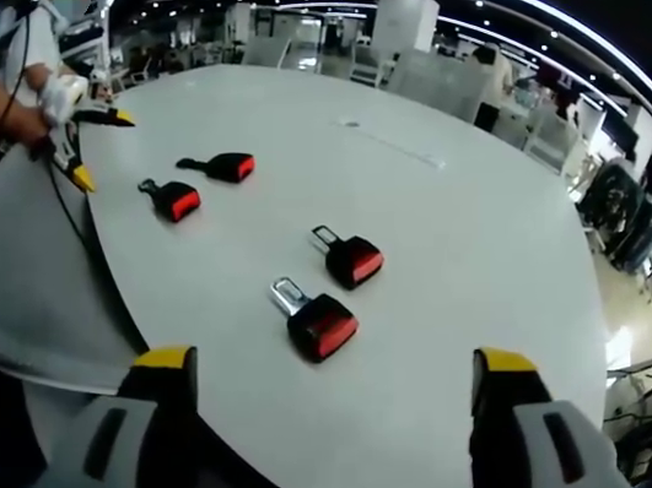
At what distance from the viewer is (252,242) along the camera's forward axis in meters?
0.300

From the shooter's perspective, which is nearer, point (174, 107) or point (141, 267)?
point (141, 267)

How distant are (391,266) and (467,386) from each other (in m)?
0.163

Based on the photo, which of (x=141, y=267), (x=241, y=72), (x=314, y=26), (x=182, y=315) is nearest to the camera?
(x=182, y=315)

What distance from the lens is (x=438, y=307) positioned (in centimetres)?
26.2

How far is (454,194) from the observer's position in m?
0.435

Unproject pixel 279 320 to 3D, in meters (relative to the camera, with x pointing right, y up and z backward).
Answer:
(-0.044, -0.072, -0.235)

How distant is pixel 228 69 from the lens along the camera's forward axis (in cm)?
127.3

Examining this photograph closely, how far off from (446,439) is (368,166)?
1.438ft

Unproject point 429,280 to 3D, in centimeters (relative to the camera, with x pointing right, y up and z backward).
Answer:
(12.1, -4.3, -28.8)

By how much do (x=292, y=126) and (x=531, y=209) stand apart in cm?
59.4

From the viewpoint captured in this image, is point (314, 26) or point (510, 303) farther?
point (314, 26)

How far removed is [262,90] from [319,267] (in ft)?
2.787

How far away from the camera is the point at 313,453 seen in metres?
0.153

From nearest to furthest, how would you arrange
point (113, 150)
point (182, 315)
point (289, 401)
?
1. point (289, 401)
2. point (182, 315)
3. point (113, 150)

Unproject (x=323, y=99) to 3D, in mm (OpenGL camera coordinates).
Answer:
(-8, 484, -777)

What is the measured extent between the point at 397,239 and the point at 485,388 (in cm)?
27.2

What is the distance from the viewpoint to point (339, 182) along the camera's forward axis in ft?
1.349

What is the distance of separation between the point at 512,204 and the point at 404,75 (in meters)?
0.895

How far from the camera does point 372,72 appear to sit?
9.316ft

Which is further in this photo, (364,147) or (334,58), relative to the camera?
(334,58)

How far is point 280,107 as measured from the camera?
68.0 centimetres

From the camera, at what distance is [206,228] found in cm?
30.6
